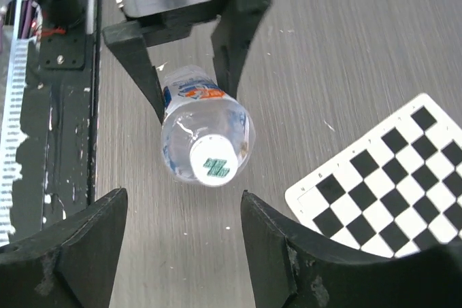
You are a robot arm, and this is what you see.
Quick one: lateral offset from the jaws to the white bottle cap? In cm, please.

Around 1.9 cm to the right.

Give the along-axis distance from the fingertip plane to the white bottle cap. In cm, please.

I'd say 4.0 cm.

